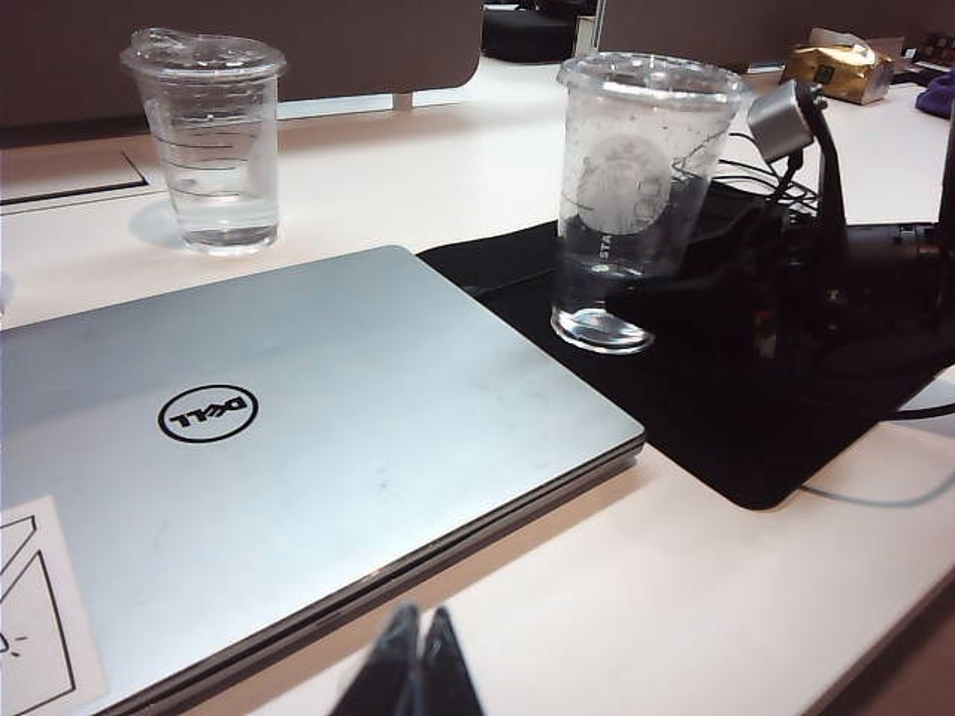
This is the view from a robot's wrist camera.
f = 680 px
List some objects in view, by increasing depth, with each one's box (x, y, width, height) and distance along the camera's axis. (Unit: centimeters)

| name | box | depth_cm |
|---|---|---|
| silver laptop | [3, 248, 640, 467] | 27.1 |
| clear plastic cup | [551, 52, 195, 302] | 31.2 |
| black mat | [421, 222, 522, 287] | 34.2 |
| clear plastic cup | [121, 28, 164, 227] | 40.4 |
| gold tissue box | [780, 45, 114, 59] | 100.9 |

